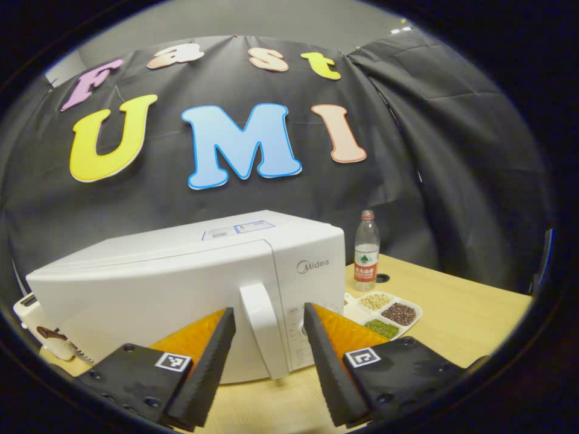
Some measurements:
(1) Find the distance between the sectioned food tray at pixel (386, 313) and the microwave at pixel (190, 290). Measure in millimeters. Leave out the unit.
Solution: 403
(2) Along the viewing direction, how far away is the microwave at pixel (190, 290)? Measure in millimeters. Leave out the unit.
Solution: 133
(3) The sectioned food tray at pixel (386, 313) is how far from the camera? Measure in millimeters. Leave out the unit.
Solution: 338
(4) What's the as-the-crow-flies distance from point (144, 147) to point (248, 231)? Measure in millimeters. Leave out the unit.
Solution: 486
